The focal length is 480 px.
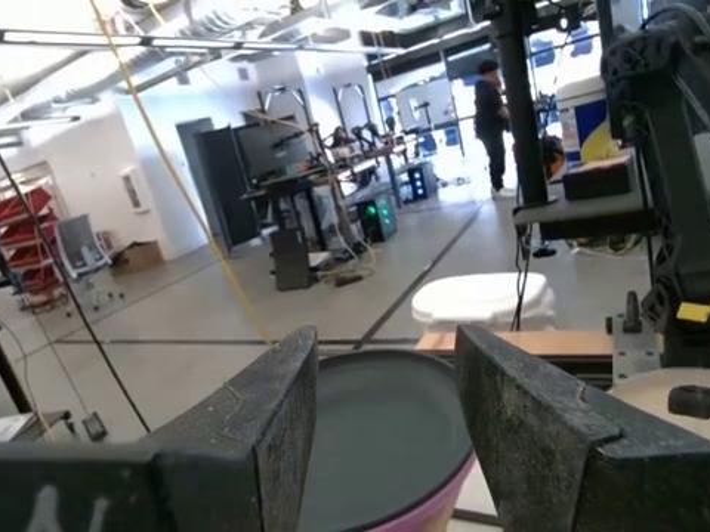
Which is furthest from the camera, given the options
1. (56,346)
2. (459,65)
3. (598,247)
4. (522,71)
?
(459,65)

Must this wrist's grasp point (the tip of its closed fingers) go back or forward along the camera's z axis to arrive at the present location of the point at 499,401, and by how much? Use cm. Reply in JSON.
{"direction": "back", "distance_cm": 2.8}

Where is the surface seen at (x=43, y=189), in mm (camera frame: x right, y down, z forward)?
(-3700, -904, 5567)

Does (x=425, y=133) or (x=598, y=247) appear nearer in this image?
(x=598, y=247)

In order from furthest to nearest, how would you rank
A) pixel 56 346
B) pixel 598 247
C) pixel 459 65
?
pixel 459 65 → pixel 56 346 → pixel 598 247

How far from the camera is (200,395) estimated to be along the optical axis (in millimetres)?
2763

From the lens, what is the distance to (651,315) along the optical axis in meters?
0.576

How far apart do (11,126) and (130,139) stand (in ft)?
4.191

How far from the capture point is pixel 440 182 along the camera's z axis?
556.2 centimetres

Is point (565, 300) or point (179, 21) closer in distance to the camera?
point (565, 300)

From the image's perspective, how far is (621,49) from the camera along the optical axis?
51.2cm

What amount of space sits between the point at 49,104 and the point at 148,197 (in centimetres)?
147.9

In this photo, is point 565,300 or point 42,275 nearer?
point 565,300

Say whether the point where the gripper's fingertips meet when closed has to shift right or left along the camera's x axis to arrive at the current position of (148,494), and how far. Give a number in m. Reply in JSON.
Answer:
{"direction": "left", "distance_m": 0.023}

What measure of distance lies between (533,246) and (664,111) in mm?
559

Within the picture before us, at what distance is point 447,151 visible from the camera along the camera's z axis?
545.3 centimetres

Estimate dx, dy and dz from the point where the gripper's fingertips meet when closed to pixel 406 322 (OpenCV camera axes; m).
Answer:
(0.311, 0.339, 2.909)

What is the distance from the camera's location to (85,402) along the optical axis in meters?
3.024

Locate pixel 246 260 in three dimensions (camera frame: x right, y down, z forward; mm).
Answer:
(-1251, -57, 5485)

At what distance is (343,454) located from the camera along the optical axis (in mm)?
326

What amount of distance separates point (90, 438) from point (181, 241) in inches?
147.89

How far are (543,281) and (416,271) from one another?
2.472m

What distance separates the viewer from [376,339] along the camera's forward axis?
114.56 inches

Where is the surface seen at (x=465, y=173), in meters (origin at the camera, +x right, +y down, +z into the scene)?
(1.244, -1.044, 5.458)

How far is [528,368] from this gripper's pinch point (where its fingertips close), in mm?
36

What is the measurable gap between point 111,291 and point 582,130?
5666 mm

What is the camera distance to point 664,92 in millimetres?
502
